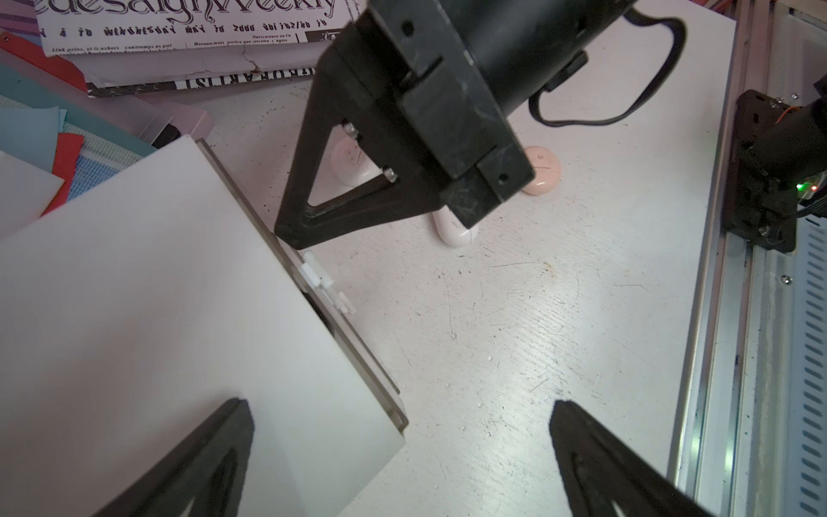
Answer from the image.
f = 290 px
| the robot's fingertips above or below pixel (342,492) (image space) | Above. |
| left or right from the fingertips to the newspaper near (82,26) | Left. |
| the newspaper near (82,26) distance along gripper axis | 21 centimeters. |
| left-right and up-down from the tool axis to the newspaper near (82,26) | 26 centimeters to the left; 13 centimeters up. |
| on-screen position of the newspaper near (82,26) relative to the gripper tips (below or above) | Above. |
